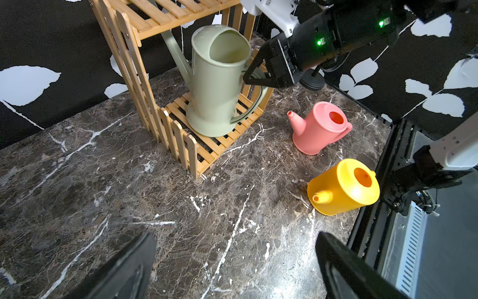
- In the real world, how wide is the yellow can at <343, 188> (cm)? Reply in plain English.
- In reality, the yellow can at <343, 188> is 10.0 cm wide.
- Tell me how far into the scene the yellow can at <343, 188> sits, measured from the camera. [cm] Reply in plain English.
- The yellow can at <343, 188> has a depth from the camera of 33.6 cm.
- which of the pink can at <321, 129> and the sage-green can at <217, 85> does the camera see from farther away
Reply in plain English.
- When the pink can at <321, 129> and the sage-green can at <217, 85> are compared by camera distance, the farther is the pink can.
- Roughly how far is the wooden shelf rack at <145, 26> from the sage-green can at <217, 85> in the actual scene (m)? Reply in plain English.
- The wooden shelf rack at <145, 26> and the sage-green can at <217, 85> are 0.143 m apart.
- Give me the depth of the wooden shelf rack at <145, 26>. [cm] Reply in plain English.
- Relative to the camera, the wooden shelf rack at <145, 26> sits at a depth of 21.7 cm.
